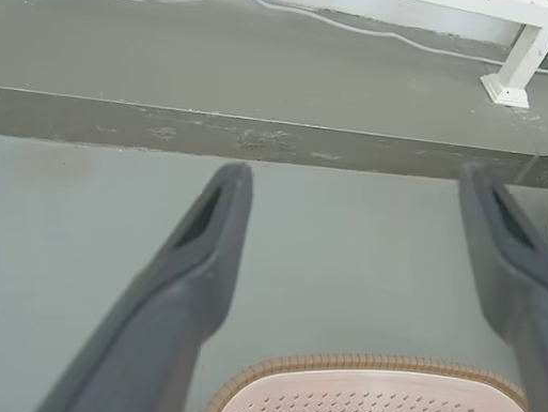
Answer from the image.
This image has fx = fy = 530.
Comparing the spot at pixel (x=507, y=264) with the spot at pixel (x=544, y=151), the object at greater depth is the spot at pixel (x=544, y=151).
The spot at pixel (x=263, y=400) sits 16.2 inches from the camera.
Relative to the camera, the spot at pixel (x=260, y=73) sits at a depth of 29.7 inches.
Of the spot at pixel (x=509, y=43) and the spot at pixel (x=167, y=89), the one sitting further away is the spot at pixel (x=509, y=43).
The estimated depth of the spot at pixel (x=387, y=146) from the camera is 28.8 inches.
